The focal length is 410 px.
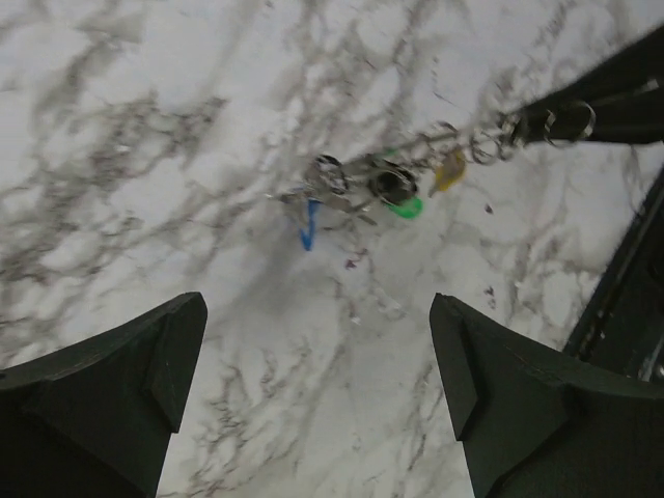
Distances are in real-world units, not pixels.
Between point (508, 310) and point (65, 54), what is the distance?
426mm

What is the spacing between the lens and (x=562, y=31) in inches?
18.31

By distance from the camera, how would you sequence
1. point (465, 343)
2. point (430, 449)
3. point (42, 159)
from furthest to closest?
1. point (430, 449)
2. point (42, 159)
3. point (465, 343)

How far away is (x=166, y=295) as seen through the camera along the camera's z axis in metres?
0.30

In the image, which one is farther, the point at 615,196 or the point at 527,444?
the point at 615,196

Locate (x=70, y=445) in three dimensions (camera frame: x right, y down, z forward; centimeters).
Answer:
(-4.9, 3.6, 7.5)

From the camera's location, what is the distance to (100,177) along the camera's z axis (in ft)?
0.98

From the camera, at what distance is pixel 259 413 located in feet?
0.98

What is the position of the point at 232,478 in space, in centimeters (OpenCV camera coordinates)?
(-7.3, 16.0, 28.7)

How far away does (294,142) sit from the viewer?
0.35 meters

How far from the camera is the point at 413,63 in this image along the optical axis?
1.300ft

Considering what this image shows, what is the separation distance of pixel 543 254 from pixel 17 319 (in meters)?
0.44

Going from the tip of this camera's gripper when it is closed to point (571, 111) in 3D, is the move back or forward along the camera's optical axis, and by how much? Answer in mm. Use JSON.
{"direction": "forward", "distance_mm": 42}

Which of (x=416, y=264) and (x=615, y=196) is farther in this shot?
(x=615, y=196)

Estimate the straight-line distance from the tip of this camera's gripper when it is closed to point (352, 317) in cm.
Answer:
18.8

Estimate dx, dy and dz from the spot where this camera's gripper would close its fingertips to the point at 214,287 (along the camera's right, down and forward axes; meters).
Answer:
(-0.085, 0.007, 0.157)

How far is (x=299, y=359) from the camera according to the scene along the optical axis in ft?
1.03

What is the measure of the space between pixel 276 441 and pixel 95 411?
24.2 centimetres

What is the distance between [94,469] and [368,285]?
271 mm

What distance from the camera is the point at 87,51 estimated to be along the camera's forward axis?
12.25 inches

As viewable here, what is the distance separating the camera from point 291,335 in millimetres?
316

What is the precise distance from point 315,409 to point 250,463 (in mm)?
60

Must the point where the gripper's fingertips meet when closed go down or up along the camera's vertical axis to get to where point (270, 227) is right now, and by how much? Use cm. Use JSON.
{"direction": "up", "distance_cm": 4.0}

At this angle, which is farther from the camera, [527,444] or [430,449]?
[430,449]

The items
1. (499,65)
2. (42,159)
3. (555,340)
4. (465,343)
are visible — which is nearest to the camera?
(465,343)

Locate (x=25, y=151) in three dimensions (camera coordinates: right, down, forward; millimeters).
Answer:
(-221, -73, 287)

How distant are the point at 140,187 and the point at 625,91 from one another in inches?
11.90
